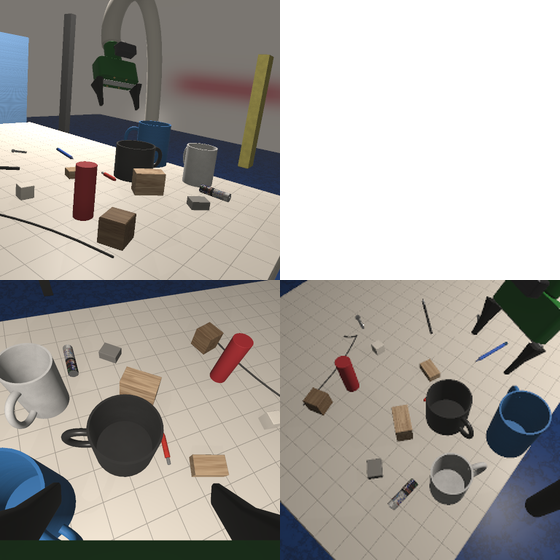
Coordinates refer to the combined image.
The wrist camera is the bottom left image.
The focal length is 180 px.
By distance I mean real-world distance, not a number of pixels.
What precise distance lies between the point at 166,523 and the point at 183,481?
2.41 inches

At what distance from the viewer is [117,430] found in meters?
0.295

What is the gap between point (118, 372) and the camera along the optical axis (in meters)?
0.353

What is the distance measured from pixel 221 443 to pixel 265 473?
0.257ft

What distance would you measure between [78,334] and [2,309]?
4.977 feet

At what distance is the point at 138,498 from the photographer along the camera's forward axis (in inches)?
10.12

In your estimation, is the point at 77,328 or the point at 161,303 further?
the point at 161,303

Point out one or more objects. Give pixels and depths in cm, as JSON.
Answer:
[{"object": "battery", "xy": [70, 361], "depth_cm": 33.2}, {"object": "block", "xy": [208, 465], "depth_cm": 26.9}, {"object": "mug", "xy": [121, 434], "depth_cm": 29.3}, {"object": "plug", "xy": [166, 449], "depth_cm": 28.4}]

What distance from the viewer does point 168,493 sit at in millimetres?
264

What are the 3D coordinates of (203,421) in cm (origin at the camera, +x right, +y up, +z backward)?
(11.1, -0.2, -32.2)

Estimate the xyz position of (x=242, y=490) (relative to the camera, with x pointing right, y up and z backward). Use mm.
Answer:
(152, -104, -275)

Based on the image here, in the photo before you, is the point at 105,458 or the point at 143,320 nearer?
the point at 105,458

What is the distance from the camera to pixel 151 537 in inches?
9.37

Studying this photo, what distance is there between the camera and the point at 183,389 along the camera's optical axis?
1.146 ft

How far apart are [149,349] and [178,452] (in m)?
0.226

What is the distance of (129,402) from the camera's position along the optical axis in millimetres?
254

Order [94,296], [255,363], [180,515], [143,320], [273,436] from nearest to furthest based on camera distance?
1. [180,515]
2. [273,436]
3. [255,363]
4. [143,320]
5. [94,296]

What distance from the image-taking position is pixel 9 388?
0.227m
